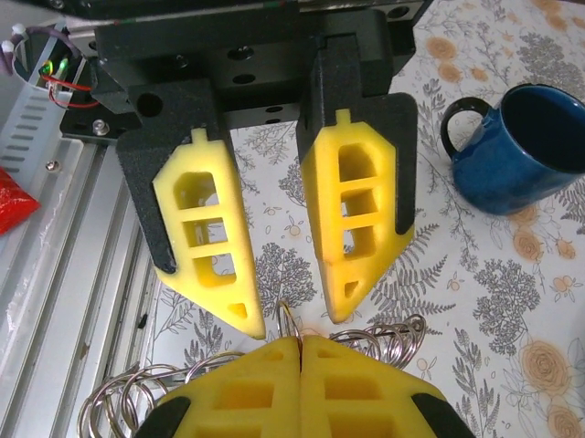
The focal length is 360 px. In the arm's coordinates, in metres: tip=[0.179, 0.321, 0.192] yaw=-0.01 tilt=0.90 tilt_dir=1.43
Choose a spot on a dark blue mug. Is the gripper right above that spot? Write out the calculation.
Dark blue mug: pixel (525, 152)
Spot straight below the gripper: (256, 378)
Offset right in the image ≈ 0.188 m
Offset up in the image ≈ 0.146 m
Image right, in the arm's axes = (cos(yaw), sin(yaw)) = (cos(-0.01), sin(-0.01)) = (1.000, -0.010)
Image up, in the arm's axes = (-sin(yaw), cos(yaw)) = (0.010, 1.000)
Move = offset right × image right + offset up × image up = 0.188 × (1.000, -0.010) + 0.146 × (0.010, 1.000) = (0.189, 0.144) m
New position = tip + move = (0.179, 0.321) + (0.189, 0.144) = (0.368, 0.465) m
Distance to move = √(0.189² + 0.144²) = 0.238 m
Lined up (within 0.02 m)? 0.238 ≥ 0.02, so no
